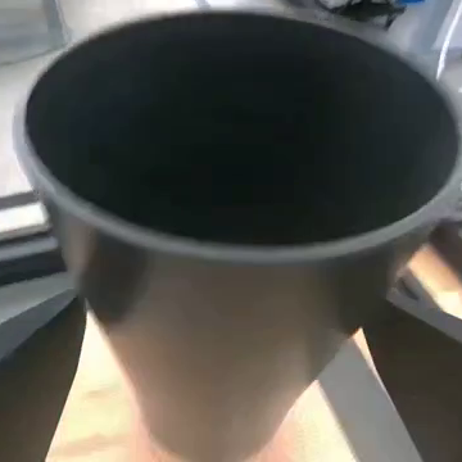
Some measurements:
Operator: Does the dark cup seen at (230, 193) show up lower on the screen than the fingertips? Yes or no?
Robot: No.
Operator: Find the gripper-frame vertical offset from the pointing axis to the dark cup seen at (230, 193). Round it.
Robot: The gripper should go 2 cm up.
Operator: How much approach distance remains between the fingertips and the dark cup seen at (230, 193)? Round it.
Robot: Estimated 3 cm.
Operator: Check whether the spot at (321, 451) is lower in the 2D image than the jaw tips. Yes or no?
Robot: Yes.
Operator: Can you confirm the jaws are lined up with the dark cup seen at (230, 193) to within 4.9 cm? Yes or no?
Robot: Yes
